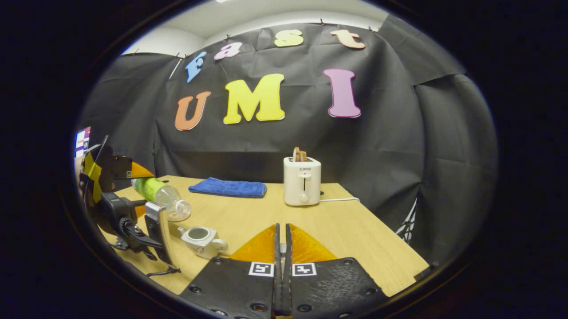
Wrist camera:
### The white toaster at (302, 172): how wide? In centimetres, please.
Roughly 12.4 cm

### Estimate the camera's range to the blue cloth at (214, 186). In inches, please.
Roughly 23.0 in

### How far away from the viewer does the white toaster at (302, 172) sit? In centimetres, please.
Roughly 45.0 cm

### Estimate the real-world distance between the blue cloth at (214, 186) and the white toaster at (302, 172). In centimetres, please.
Roughly 41.5 cm

